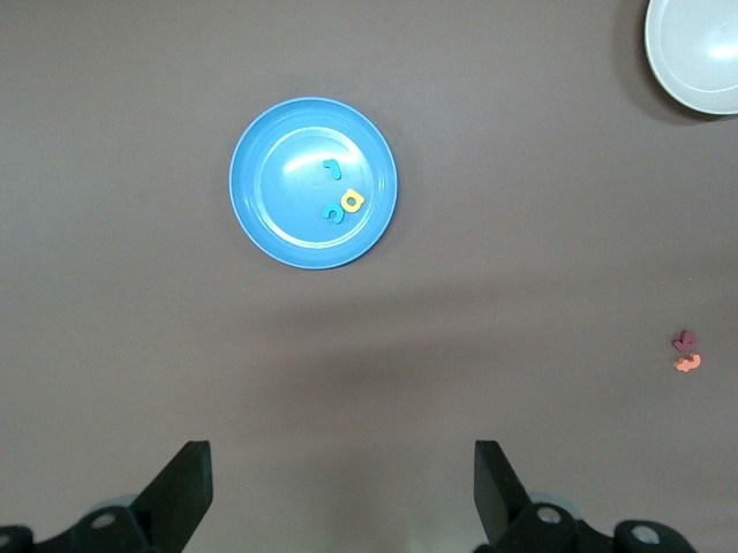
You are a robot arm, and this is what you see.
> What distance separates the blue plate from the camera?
53.8 cm
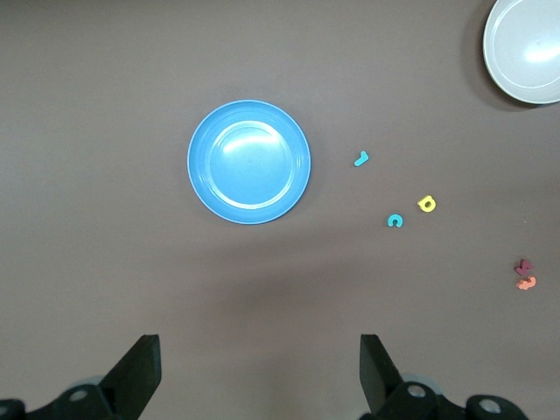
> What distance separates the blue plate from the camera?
56.0 cm
